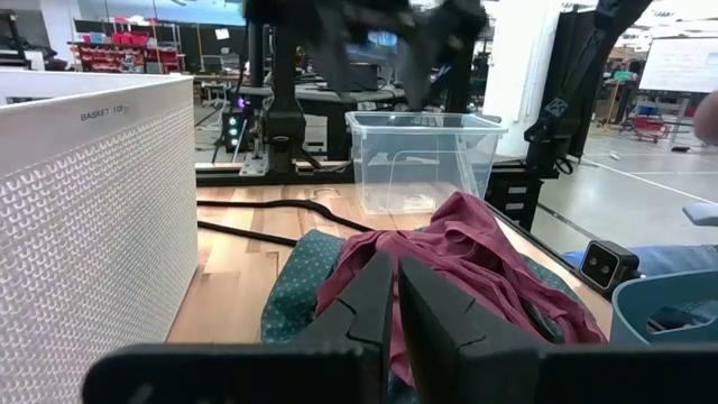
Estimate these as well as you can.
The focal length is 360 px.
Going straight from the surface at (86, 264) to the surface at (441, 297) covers 19.8cm.
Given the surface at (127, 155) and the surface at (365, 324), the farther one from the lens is the surface at (127, 155).
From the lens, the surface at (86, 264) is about 19.0cm away.
